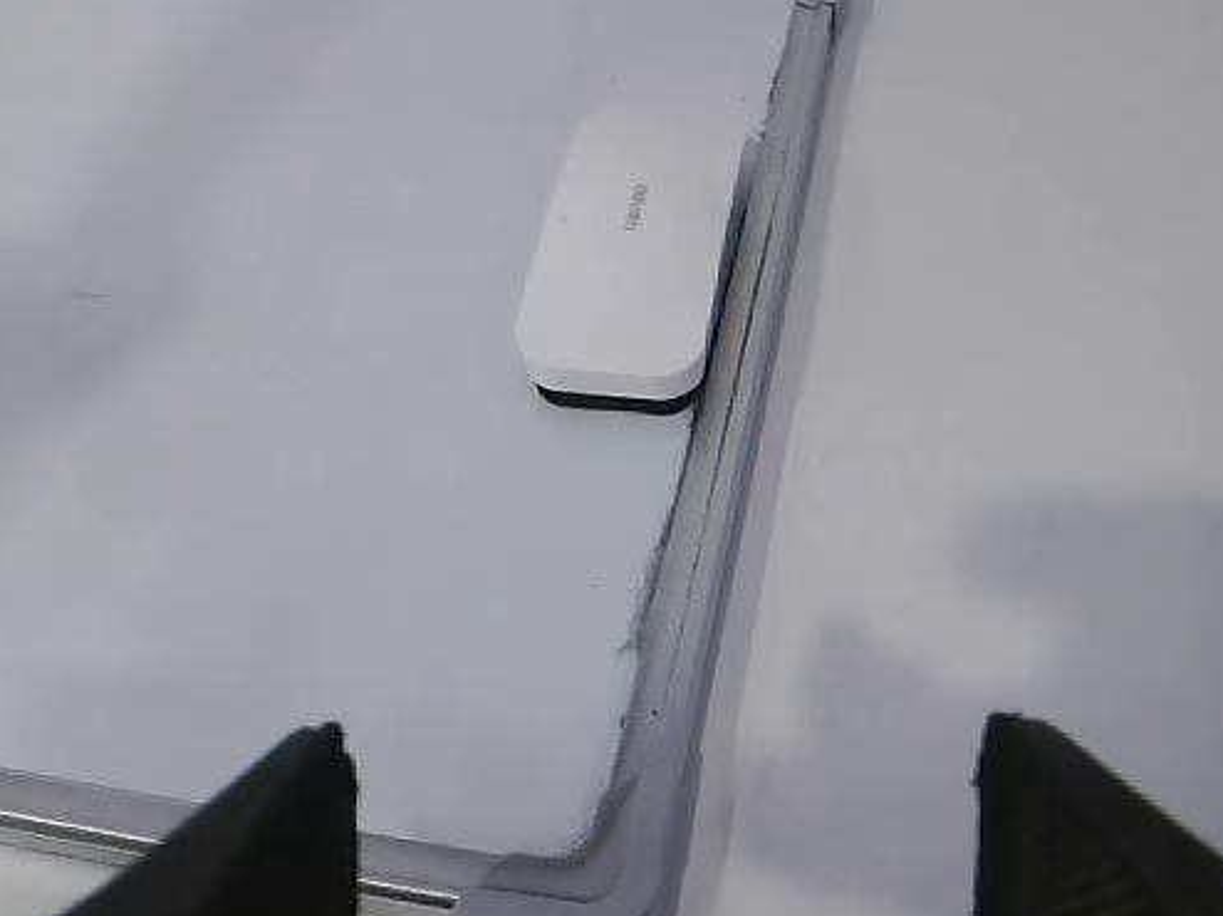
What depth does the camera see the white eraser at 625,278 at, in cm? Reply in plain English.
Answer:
The white eraser at 625,278 has a depth from the camera of 40.8 cm.
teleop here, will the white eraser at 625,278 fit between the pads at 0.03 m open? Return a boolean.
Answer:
false
